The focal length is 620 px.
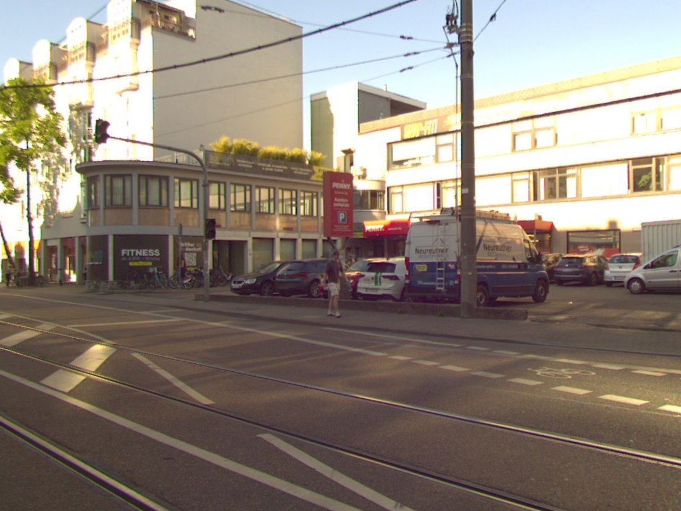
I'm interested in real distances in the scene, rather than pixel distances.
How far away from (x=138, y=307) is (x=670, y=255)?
17632 mm

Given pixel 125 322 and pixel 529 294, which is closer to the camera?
pixel 125 322

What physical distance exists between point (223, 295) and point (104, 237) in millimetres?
16957

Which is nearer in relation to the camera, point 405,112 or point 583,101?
point 583,101

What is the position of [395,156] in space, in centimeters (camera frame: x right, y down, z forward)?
(386, -655, 4242)

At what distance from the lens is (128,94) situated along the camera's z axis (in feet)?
136

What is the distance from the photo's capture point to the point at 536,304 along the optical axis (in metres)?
13.2

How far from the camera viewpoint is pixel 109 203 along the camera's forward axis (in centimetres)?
3396

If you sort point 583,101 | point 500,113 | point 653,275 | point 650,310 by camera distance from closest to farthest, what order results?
1. point 650,310
2. point 653,275
3. point 583,101
4. point 500,113

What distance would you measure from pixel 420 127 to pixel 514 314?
30.7 meters

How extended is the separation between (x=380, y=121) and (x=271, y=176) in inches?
361

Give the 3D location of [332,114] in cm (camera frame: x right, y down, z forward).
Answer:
(-56, -1027, 4700)

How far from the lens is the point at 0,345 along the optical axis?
900 centimetres

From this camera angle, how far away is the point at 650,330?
29.9ft

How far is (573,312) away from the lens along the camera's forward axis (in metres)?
11.8

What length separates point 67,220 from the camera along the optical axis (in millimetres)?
49027

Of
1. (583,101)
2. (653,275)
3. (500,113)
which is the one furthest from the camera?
(500,113)

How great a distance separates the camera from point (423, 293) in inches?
635

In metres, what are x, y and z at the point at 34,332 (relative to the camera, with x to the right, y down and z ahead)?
(-4.84, 1.18, 10.57)

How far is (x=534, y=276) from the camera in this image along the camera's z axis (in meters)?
19.3

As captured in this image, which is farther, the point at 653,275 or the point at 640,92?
the point at 640,92

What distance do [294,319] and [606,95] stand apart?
26.9m

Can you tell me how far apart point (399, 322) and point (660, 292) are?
7323 millimetres
